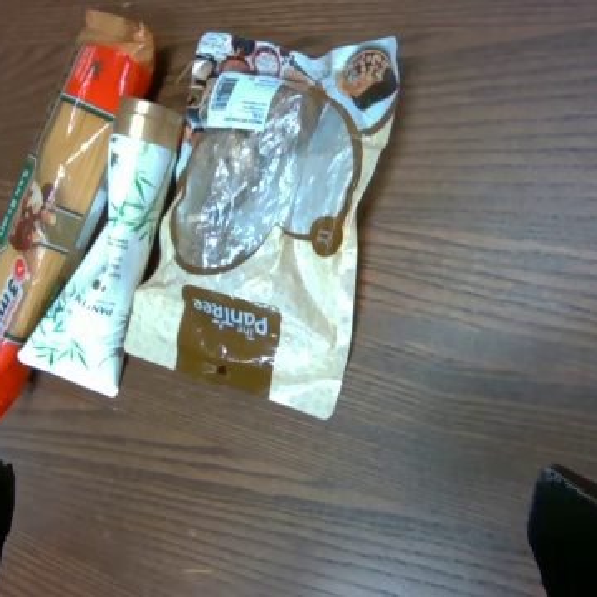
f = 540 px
Question: Quick one: fingertip distance to the long orange spaghetti pack? Use inches.
Answer: 12.4

Question: Relative to the gripper, is the pasta packet located at (241, 322) on the left?
Answer: Yes

